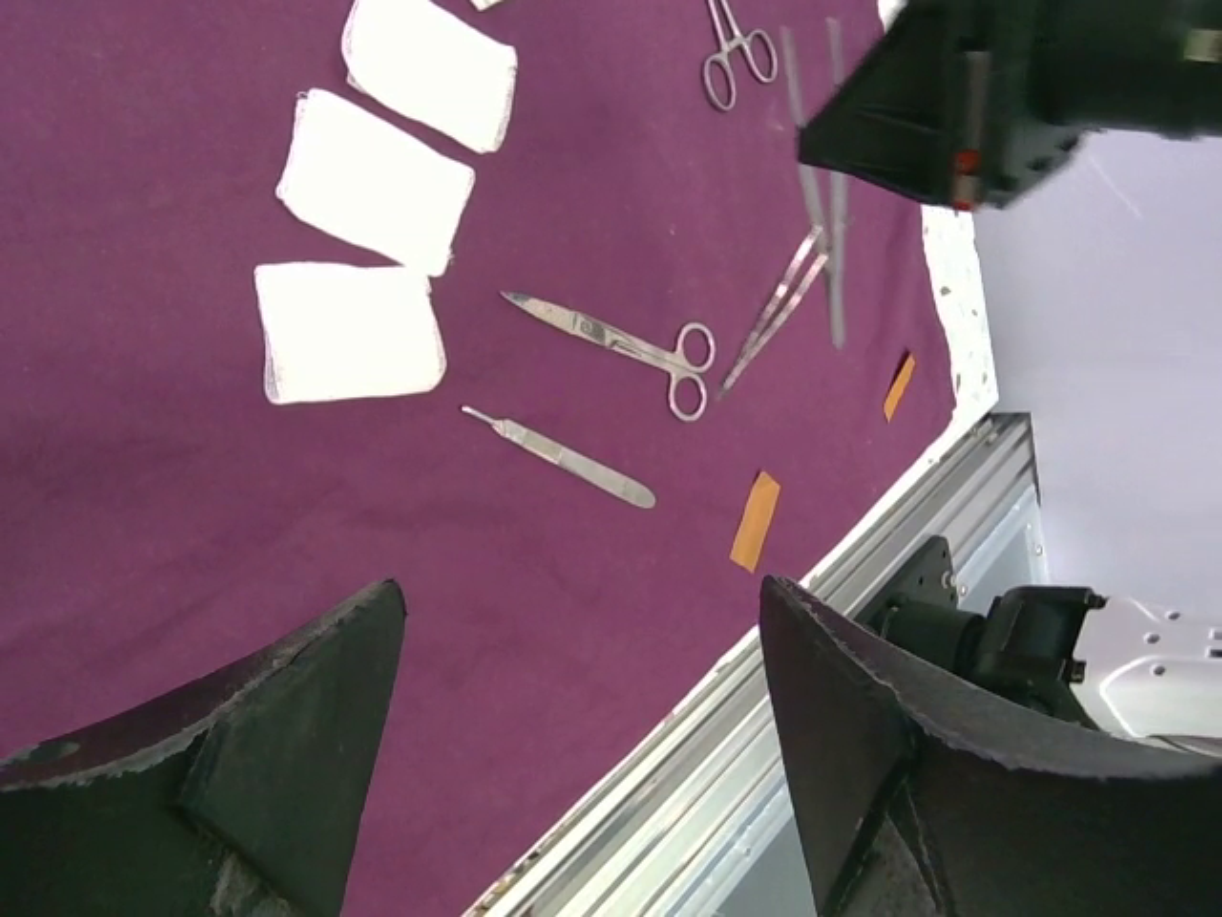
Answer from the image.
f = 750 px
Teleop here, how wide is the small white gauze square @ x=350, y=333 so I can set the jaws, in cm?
6.5 cm.
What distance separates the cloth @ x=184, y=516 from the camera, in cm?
24.3 cm.
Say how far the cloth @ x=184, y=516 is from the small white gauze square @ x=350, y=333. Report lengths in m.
0.085 m.
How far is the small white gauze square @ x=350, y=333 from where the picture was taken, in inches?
10.9 in.
